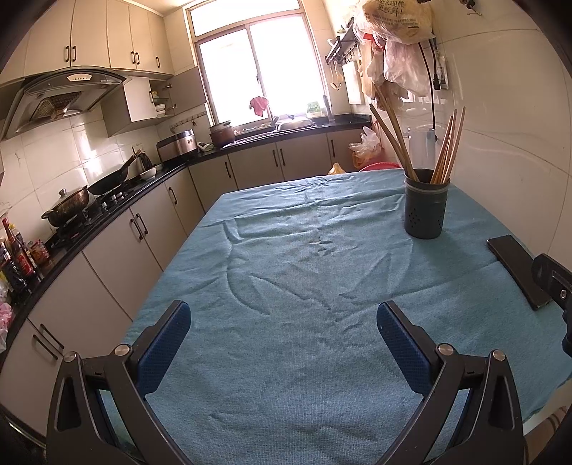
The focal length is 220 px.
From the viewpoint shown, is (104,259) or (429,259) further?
(104,259)

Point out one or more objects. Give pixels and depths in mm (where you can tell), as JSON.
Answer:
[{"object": "dark grey perforated utensil holder", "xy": [425, 207], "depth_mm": 287}, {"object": "blue tablecloth", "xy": [304, 286], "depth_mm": 292}, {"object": "black phone", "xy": [518, 272]}]

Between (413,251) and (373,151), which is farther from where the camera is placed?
(373,151)

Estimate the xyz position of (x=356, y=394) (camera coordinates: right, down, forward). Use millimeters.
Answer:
(65, 141, 155)

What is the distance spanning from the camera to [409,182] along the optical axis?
29.6 centimetres

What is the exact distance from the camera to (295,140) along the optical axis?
143.5 cm

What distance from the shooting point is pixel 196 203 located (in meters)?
1.66

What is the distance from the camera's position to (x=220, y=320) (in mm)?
266

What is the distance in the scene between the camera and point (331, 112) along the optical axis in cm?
170.5

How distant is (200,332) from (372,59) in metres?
1.21

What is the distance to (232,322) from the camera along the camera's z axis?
10.24 inches

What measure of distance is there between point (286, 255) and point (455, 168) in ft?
2.20

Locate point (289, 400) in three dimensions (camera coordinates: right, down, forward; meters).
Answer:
(0.005, 0.149, 0.162)

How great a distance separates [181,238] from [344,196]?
1.24m

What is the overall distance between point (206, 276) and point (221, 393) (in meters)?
0.21

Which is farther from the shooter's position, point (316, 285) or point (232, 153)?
point (232, 153)

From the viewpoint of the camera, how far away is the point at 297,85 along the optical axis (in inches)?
66.92

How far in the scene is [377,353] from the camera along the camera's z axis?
18.6 cm
